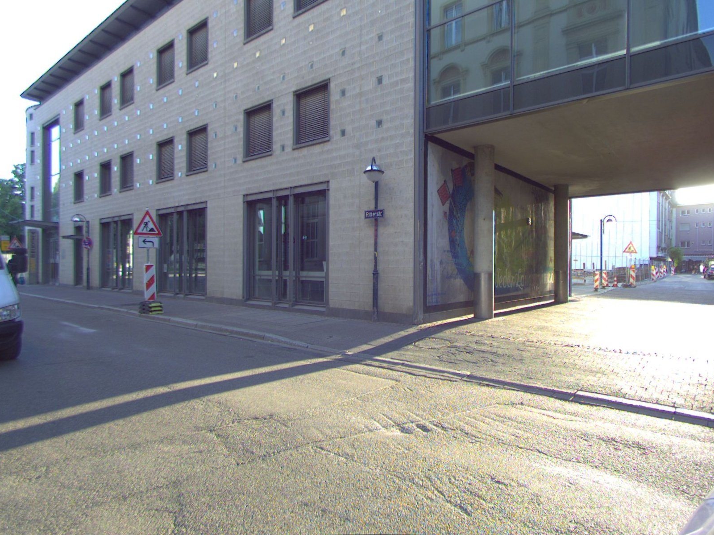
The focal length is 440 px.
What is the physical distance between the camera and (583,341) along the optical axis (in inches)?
297

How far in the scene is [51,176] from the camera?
27955 millimetres

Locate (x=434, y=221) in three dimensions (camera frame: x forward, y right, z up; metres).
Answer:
(10.24, 1.83, 1.04)

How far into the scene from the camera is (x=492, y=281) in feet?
41.5

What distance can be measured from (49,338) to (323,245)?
631 centimetres

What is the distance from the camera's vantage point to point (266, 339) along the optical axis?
9.20 meters

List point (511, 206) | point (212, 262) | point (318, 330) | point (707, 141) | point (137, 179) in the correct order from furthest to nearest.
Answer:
point (137, 179), point (212, 262), point (511, 206), point (707, 141), point (318, 330)

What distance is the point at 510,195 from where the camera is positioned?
13.7 meters

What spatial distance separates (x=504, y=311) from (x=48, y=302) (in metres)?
16.2

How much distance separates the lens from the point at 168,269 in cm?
1847

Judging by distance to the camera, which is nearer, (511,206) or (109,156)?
(511,206)

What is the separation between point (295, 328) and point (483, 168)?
19.4ft

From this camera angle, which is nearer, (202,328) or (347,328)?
(347,328)

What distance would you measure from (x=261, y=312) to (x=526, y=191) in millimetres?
9441

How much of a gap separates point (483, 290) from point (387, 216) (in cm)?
301

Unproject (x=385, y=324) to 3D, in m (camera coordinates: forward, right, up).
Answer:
(9.76, 0.65, -1.22)

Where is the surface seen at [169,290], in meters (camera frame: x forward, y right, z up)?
(17.84, -7.34, -0.89)

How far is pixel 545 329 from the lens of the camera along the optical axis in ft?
29.4

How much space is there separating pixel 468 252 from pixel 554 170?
16.9 ft

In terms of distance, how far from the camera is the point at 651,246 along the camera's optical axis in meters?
70.4

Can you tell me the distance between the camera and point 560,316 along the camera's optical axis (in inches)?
433

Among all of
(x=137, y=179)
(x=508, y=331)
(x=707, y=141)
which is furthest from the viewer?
(x=137, y=179)

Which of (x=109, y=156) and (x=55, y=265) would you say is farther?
(x=55, y=265)
